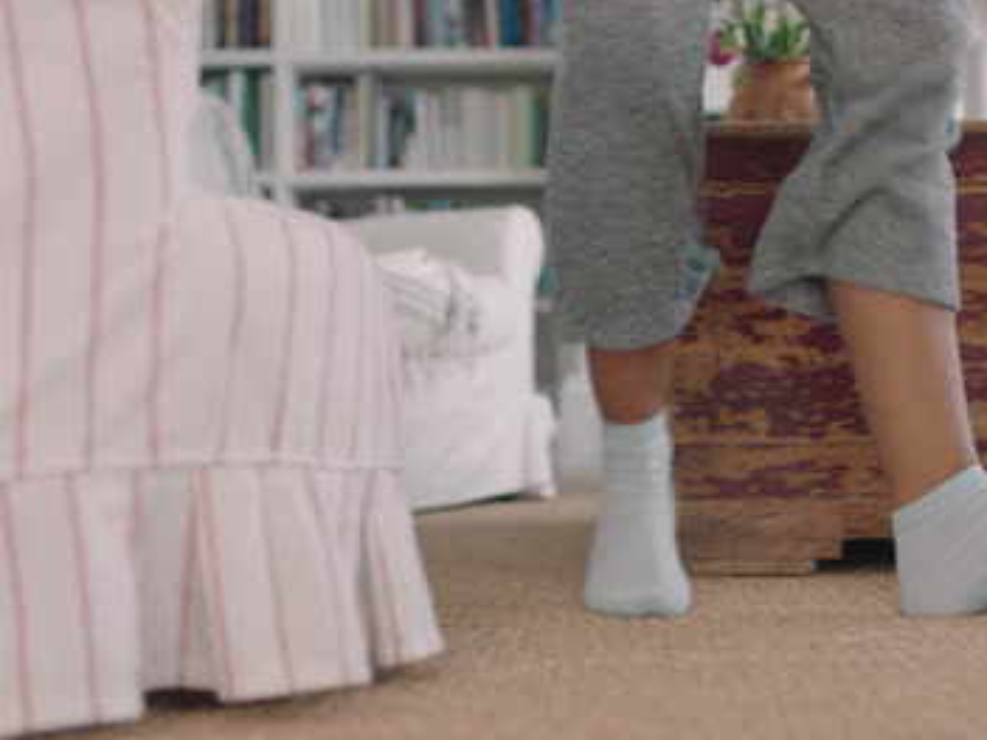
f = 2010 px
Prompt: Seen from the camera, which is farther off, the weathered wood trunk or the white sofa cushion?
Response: white sofa cushion

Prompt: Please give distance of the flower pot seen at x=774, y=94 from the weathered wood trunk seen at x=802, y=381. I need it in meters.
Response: 0.42

